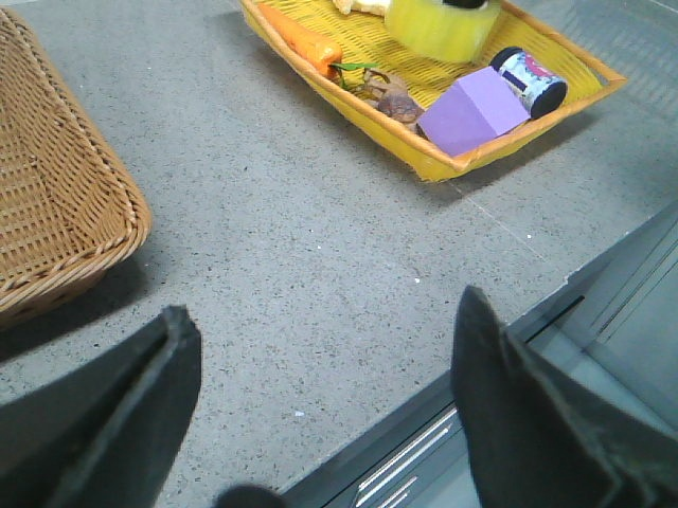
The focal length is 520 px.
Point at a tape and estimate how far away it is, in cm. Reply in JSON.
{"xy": [444, 23], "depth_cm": 51.9}
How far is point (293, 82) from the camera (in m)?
0.568
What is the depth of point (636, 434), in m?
0.071
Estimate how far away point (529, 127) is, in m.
0.440
